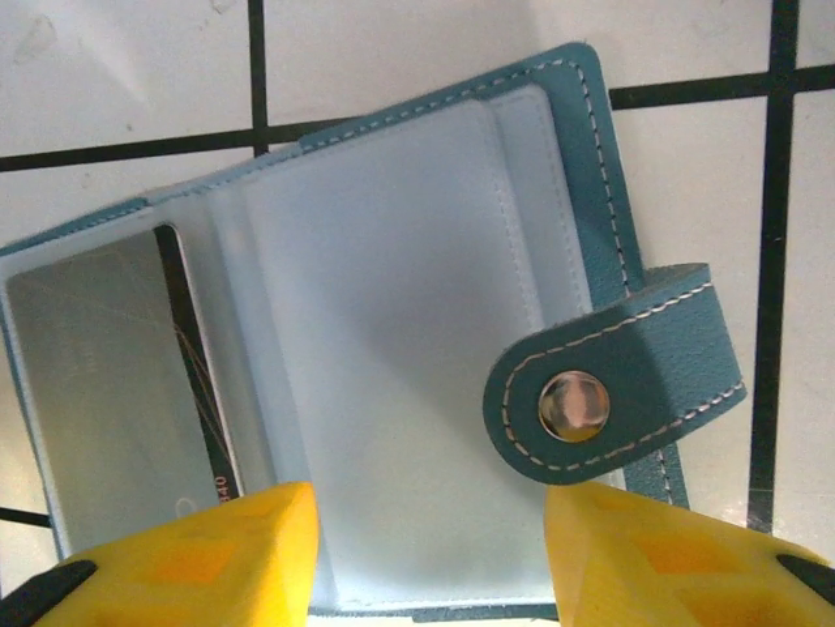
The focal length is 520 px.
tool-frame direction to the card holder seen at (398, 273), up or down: up
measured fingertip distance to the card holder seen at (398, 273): 0.04 meters
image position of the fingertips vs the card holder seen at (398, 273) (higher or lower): lower
